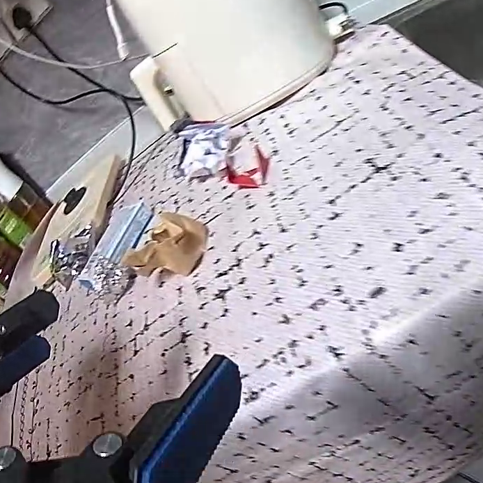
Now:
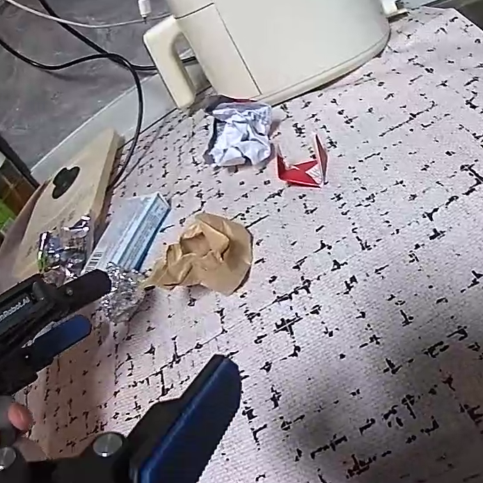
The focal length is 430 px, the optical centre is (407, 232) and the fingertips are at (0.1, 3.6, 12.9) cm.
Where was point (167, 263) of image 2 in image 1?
[137, 251]
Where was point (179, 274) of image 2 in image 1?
[144, 258]
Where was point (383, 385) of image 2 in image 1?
[277, 333]
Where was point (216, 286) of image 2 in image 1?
[177, 269]
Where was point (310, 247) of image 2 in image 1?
[246, 234]
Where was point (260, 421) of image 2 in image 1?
[194, 367]
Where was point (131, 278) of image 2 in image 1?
[119, 269]
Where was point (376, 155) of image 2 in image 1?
[305, 158]
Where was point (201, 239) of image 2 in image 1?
[166, 233]
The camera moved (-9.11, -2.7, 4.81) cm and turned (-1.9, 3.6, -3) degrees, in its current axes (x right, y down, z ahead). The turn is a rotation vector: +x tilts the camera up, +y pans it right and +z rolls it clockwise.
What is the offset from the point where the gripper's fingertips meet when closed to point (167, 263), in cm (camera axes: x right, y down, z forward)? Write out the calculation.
In image 1: (137, 251)
Lens distortion: too large to triangulate
Depth by eye: about 26.5 cm
Right of the camera: about -16.8 cm
Down from the camera: about 2.2 cm
From the fingertips = (right, down, depth) - fingertips = (-16.8, 2.2, 26.5) - (0.1, 3.6, 12.9) = (-16.9, -1.4, 13.6) cm
Between the fingers? no
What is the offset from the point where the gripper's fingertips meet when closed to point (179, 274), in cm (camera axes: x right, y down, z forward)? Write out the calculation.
In image 1: (144, 258)
Lens distortion: too large to triangulate
Depth by eye: about 25.6 cm
Right of the camera: about -15.2 cm
Down from the camera: about 2.8 cm
From the fingertips = (right, down, depth) - fingertips = (-15.2, 2.8, 25.6) - (0.1, 3.6, 12.9) = (-15.3, -0.8, 12.7) cm
Between the fingers? no
